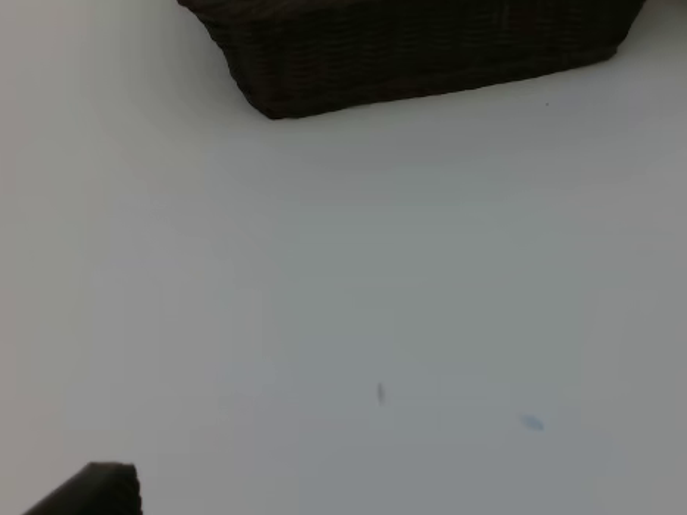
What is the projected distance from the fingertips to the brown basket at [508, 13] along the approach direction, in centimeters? 40.4 centimeters along the approach axis.
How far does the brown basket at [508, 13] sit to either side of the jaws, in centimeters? Approximately 5.8 centimeters right.
